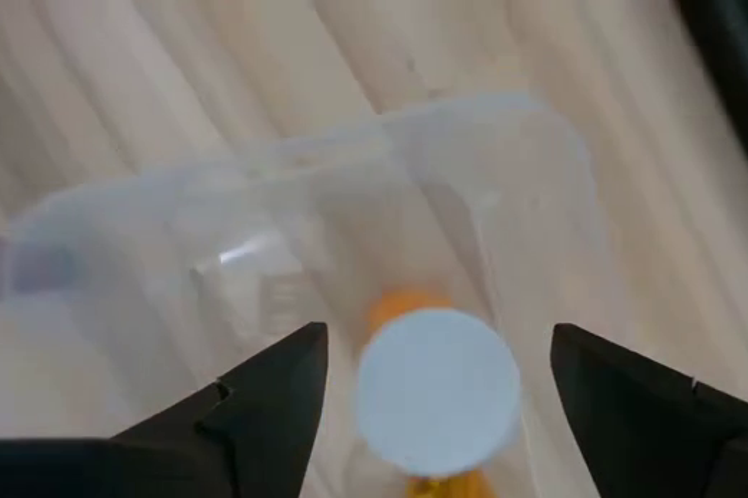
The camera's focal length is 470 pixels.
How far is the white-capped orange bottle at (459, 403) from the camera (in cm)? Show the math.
True size: about 4.4 cm
Edge pixels: (356, 403), (519, 403)
Size in pixels = 519 - 356 = 163 px
Distance from the camera = focal length * true size / size in pixels = 470 * 4.4 / 163 = 12.7 cm
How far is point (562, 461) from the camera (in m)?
0.204
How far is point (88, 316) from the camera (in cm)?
18.4
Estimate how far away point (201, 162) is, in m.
0.184
